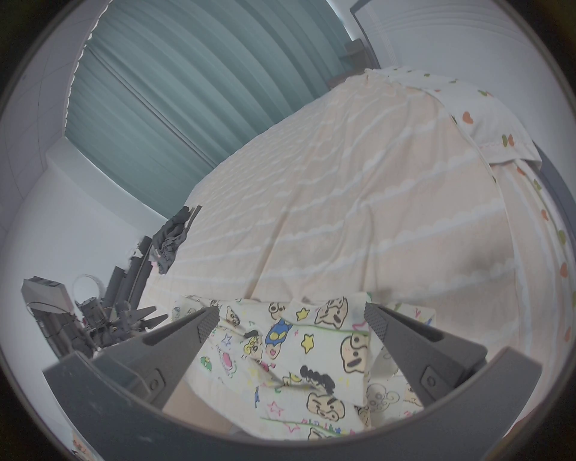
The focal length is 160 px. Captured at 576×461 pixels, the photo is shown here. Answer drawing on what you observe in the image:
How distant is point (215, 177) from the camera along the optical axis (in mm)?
1090

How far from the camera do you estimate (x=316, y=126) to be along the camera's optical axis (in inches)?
20.83

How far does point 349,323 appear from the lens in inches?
5.06

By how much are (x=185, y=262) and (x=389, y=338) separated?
0.753 meters

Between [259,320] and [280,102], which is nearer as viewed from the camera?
[259,320]

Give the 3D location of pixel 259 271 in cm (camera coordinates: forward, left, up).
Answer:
(32.2, 6.1, -8.8)

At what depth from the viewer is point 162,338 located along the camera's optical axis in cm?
4.3

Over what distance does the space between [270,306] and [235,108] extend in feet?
5.097

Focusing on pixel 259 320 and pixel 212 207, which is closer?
pixel 259 320

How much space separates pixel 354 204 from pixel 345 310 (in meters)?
0.166

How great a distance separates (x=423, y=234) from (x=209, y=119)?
1729mm

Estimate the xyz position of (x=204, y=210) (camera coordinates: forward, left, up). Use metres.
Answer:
(0.818, 0.474, 0.112)

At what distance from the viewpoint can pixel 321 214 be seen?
0.307 m

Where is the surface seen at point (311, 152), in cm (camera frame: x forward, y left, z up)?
(43.7, -7.2, 23.7)

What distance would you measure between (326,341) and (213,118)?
5.655 ft

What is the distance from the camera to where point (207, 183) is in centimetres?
117.2

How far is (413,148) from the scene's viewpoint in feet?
0.594

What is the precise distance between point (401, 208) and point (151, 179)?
8.468 feet

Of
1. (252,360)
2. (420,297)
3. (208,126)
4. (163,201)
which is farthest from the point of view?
(163,201)

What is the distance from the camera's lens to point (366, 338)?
109 mm

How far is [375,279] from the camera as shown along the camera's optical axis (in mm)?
191

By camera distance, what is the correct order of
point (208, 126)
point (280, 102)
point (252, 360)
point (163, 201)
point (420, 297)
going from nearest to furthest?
point (420, 297) → point (252, 360) → point (280, 102) → point (208, 126) → point (163, 201)

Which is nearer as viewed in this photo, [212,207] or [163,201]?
[212,207]
